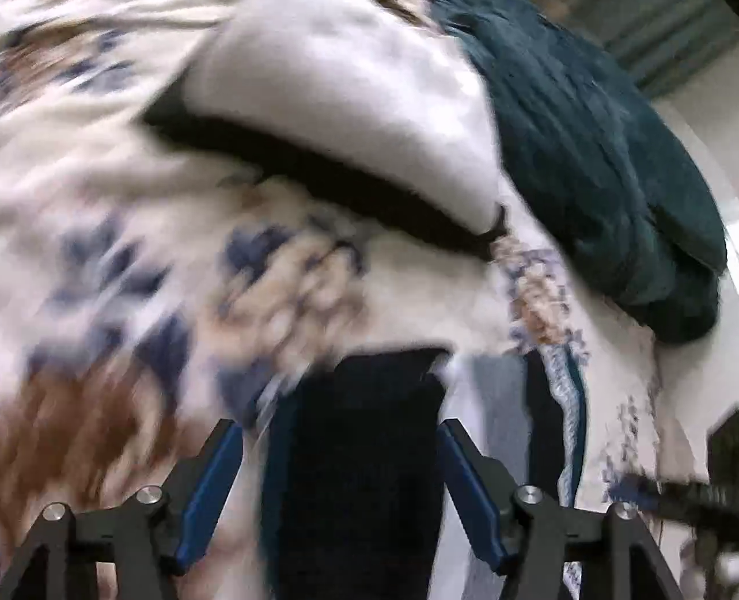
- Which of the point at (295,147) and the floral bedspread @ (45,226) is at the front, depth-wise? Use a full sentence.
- Between the floral bedspread @ (45,226) and the point at (295,147), the nearer to the camera turns out to be the floral bedspread @ (45,226).
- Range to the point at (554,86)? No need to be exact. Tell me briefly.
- The scene depth at the point at (554,86) is 17 in.
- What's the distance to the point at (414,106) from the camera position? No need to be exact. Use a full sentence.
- Relative to the camera, the point at (414,106) sits at a depth of 9 in.
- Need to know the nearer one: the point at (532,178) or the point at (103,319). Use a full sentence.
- Checking the point at (532,178) against the point at (103,319), the one with less depth is the point at (103,319).
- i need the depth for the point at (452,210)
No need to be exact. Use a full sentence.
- The range from the camera to the point at (452,210) is 10 in.
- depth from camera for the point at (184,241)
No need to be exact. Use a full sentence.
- Relative to the camera, the point at (184,241) sits at a depth of 7 in.
